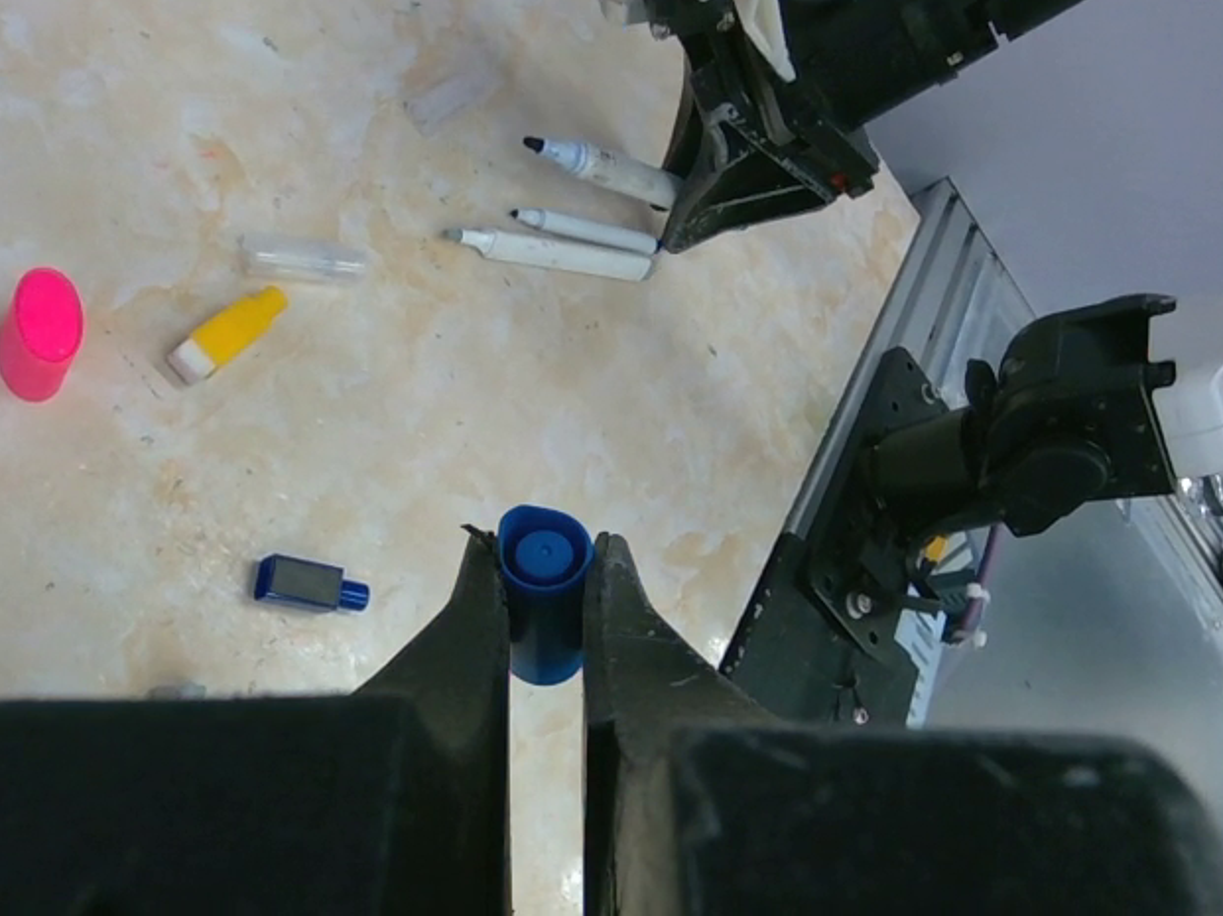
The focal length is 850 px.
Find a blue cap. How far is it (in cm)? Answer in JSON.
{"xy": [546, 550], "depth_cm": 13.1}
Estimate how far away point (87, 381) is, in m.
0.241
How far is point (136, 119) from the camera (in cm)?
27.0
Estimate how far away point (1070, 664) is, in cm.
56.3
